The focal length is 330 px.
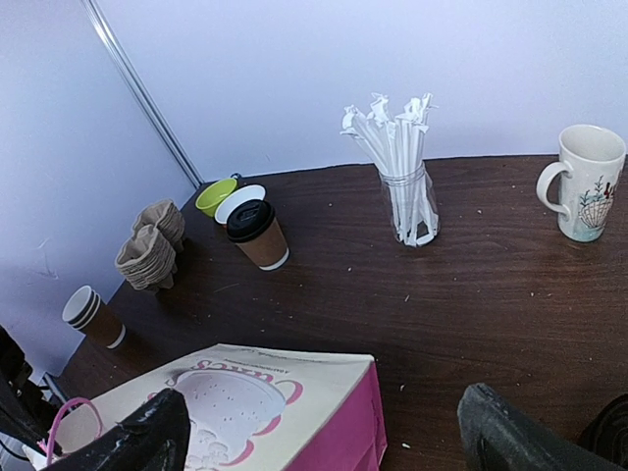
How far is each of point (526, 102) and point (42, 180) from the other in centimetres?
104.0

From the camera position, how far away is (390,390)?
34.2 centimetres

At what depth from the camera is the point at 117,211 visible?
0.794 meters

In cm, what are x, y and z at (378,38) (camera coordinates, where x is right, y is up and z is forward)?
(10.6, 34.3, 51.5)

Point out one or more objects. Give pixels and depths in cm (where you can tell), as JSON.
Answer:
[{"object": "cream mug", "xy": [584, 181], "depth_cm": 30.3}, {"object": "takeout coffee", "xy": [257, 235], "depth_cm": 50.4}, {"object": "green bowl", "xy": [217, 194]}]

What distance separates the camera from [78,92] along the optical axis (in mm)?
658

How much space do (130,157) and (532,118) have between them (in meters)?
0.972

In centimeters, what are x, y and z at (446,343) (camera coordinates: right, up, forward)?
(15.0, -13.0, 35.5)

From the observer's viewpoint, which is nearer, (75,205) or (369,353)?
(369,353)

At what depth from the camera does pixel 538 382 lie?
275 mm

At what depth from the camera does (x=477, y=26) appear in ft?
1.407

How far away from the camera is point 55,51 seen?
1.888ft

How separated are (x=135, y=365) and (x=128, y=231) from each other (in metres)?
0.447

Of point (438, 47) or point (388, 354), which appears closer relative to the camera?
point (388, 354)

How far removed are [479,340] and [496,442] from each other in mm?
307

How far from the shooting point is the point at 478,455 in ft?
0.258

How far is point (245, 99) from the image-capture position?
0.726m

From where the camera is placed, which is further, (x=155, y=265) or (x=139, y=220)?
(x=139, y=220)
